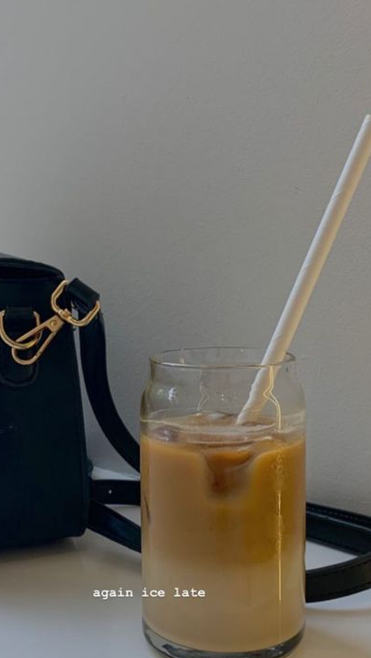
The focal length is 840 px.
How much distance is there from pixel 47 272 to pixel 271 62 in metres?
0.21

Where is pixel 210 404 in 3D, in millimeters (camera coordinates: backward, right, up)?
(-432, 13, -39)

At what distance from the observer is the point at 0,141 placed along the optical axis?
0.82m

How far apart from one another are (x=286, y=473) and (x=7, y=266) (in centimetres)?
22

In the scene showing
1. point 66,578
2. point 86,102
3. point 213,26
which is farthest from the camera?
point 86,102

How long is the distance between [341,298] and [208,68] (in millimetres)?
200

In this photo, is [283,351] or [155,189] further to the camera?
[155,189]

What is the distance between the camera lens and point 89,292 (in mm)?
531

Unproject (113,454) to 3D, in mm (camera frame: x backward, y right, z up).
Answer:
(-710, -61, -106)

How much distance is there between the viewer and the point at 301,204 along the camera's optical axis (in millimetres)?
554

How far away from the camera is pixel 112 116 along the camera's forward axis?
0.69 meters

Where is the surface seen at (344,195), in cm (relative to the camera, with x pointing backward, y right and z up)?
(-40, 7, 6)

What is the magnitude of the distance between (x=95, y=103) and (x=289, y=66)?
0.21 m

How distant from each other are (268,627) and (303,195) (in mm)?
281

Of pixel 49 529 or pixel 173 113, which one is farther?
pixel 173 113

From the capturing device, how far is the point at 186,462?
391 mm

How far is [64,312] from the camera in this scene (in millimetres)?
518

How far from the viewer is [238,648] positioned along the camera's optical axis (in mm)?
387

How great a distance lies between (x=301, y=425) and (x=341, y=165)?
0.64 feet

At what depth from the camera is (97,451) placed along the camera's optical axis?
732 millimetres

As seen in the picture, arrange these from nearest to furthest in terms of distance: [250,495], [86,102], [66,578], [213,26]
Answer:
[250,495] → [66,578] → [213,26] → [86,102]

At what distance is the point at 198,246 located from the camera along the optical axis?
62cm

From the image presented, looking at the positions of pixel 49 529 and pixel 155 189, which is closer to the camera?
pixel 49 529
